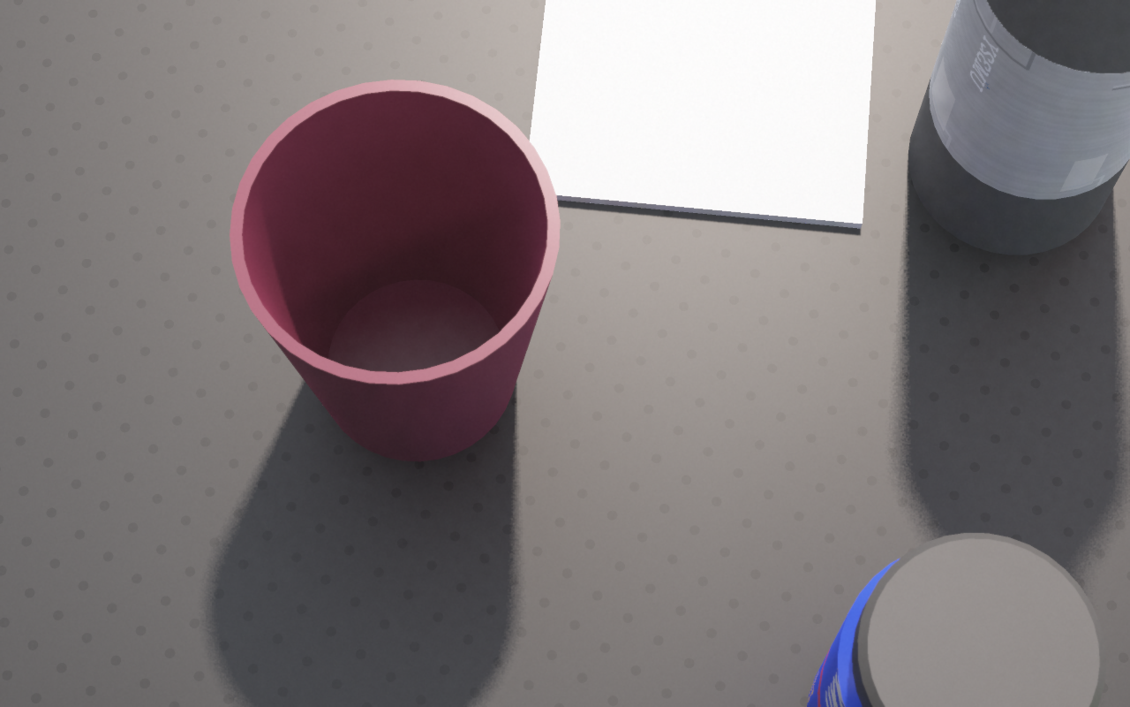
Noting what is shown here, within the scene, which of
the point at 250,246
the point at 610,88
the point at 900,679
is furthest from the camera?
the point at 610,88

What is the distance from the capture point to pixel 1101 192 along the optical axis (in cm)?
63.5

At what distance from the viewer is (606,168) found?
66.8cm

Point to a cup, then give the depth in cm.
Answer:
(399, 259), 64.3 cm

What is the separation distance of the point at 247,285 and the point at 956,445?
0.697 ft

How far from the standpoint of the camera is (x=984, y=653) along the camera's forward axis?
522 mm

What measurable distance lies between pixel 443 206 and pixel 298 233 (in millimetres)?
42

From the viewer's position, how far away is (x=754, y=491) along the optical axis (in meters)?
0.638

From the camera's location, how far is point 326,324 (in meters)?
0.640

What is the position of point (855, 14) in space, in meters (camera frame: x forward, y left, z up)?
(0.685, -0.087, 0.102)

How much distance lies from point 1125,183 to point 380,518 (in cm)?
23.9

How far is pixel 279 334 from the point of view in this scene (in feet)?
1.792

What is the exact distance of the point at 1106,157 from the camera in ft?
1.988

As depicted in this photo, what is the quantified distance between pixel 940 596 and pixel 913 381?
0.435 ft

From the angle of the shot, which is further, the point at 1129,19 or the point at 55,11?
the point at 55,11

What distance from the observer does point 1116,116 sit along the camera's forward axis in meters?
0.579

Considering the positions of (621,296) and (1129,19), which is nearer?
(1129,19)

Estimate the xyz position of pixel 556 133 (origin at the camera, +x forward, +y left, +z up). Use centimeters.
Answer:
(67.1, 0.2, 6.4)
